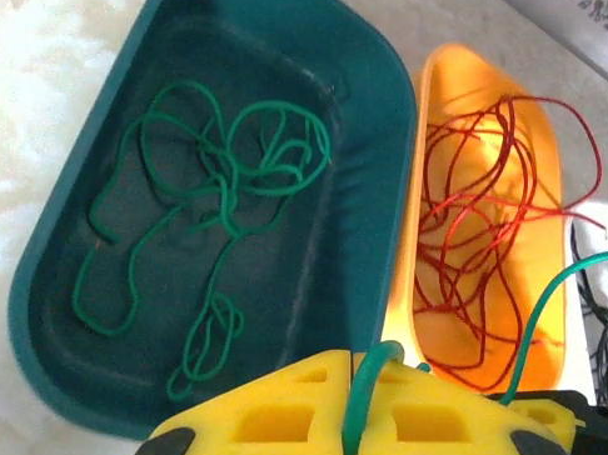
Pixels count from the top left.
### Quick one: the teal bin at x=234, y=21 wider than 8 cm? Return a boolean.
True

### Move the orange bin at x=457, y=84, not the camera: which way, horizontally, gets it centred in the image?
Left

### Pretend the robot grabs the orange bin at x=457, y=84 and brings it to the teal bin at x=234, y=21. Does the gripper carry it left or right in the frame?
Left

